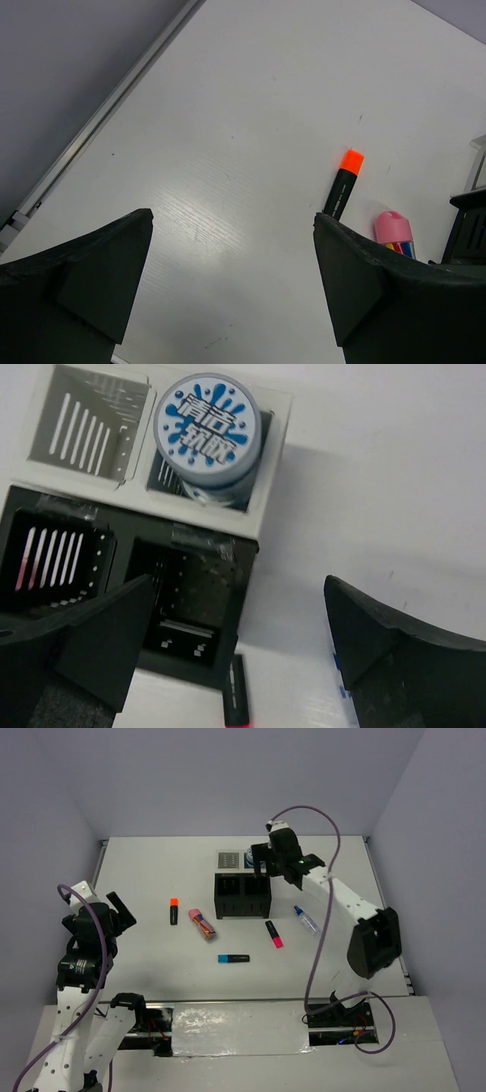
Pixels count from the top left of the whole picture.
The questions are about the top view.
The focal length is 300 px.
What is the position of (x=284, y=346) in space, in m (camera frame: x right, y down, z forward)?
(0.051, 0.195, 0.357)

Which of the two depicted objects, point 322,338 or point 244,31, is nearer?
point 322,338

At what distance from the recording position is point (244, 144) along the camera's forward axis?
0.410 metres

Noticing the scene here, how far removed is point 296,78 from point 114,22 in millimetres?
256

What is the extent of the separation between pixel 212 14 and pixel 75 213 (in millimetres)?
347

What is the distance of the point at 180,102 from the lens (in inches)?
16.21

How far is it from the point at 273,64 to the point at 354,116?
0.473 feet

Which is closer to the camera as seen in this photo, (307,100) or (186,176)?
(186,176)

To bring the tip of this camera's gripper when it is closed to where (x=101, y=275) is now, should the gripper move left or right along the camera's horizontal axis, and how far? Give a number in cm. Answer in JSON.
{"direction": "left", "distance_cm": 4.1}

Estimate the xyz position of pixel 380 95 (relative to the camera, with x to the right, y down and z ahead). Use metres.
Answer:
(0.215, -0.140, 0.461)

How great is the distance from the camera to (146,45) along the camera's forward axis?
0.453 meters

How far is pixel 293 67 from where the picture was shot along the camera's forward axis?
1.478 feet

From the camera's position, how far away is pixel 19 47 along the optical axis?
0.924ft

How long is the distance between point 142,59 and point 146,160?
0.157 meters

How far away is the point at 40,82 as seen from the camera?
0.322 m

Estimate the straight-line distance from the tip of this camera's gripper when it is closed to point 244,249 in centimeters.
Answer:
23.7

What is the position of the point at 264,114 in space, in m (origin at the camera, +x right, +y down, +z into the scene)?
(0.031, -0.100, 0.425)

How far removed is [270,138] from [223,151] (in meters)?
0.069

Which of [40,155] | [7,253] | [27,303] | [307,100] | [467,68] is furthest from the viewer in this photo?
[467,68]

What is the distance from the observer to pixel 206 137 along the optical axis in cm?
40.5

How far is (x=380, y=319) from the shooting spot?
0.076 metres

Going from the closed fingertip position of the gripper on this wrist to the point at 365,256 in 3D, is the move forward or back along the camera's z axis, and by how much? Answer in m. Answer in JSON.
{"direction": "back", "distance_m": 0.062}

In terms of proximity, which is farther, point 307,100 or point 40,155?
point 307,100

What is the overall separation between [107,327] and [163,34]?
44.3 centimetres

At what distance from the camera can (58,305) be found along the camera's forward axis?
7.6cm

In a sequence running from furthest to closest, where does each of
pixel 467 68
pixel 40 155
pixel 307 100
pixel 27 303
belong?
pixel 467 68, pixel 307 100, pixel 40 155, pixel 27 303

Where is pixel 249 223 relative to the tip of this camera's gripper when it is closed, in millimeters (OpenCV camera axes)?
(14, 34, 236)
